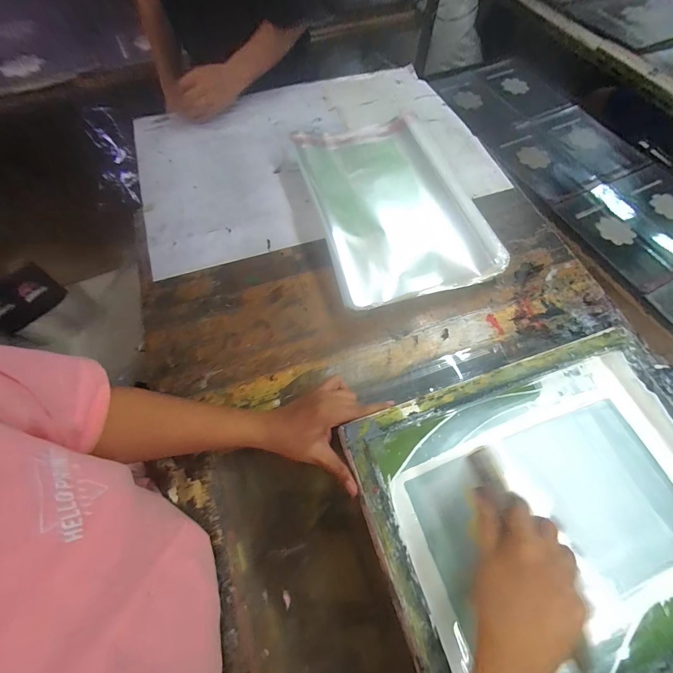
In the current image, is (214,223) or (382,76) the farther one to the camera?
(382,76)

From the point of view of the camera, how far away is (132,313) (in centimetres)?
150.7

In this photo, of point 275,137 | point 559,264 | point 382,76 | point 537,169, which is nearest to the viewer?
point 559,264

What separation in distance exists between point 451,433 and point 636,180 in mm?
1408

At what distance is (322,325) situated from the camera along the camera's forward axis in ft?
1.729

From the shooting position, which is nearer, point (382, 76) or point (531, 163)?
point (382, 76)

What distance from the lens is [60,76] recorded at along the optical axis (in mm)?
983

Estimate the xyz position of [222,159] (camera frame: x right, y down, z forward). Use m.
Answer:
(-0.242, -0.375, 0.700)

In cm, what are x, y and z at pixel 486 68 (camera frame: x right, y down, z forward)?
(68.1, -121.4, 149.4)

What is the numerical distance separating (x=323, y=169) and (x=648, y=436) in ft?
2.177

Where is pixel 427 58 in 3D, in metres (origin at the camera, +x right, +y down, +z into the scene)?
(0.423, -1.288, 1.530)

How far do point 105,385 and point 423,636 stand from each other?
418 millimetres

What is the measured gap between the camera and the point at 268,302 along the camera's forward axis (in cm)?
54.8

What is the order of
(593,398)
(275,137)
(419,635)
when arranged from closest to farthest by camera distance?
(419,635), (593,398), (275,137)

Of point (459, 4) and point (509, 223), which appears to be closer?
point (509, 223)

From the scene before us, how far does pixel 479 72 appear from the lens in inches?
58.97

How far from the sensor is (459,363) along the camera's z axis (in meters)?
0.509

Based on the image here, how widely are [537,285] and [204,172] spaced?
0.677 meters

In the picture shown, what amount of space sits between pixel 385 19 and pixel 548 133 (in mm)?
785

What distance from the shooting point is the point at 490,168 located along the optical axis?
27.56 inches

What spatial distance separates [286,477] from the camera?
1.816 ft

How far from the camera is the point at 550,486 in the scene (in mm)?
430

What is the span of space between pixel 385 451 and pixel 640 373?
15.01 inches
